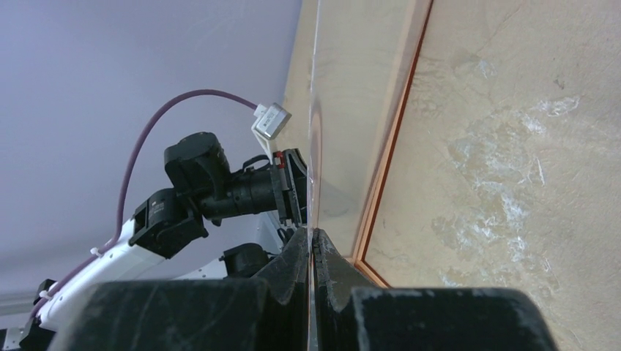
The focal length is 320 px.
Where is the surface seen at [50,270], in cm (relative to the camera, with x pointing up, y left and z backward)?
(-20.1, 59.1, -69.7)

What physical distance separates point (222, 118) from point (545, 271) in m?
0.645

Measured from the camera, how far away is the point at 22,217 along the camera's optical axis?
631 millimetres

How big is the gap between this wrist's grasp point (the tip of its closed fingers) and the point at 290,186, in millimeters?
259

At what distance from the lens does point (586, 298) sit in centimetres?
21.9

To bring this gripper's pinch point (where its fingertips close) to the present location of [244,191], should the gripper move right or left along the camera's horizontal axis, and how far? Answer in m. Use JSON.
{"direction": "left", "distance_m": 0.090}

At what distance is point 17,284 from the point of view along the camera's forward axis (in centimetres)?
68.2

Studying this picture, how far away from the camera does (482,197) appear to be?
0.957 ft

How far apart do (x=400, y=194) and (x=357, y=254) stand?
0.428 feet

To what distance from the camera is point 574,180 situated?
8.97 inches

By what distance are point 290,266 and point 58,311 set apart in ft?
1.585

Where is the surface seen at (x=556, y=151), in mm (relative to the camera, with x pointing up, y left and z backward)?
(22, -182, -238)

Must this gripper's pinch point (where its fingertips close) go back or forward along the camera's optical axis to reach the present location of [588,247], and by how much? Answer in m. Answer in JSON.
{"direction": "forward", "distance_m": 0.071}

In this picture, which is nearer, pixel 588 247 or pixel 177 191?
pixel 588 247

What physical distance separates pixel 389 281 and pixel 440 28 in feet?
0.981

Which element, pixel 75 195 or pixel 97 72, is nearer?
pixel 97 72

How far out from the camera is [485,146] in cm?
28.9

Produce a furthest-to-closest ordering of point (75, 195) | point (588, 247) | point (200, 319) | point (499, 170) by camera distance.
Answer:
point (75, 195) > point (499, 170) > point (588, 247) > point (200, 319)

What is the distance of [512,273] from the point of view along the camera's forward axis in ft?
0.868

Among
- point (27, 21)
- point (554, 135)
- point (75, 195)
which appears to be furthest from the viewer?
point (75, 195)

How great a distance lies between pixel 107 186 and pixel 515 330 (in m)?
0.793

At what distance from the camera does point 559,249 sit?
0.235m

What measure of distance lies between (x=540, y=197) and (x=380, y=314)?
0.275 m

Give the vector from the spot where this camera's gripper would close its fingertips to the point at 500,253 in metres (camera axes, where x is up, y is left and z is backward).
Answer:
(-0.038, -0.162, -0.126)

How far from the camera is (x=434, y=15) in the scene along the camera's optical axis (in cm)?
34.5

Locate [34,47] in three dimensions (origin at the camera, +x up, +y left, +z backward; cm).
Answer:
(22.4, 47.6, -52.9)

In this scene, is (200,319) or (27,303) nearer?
(200,319)
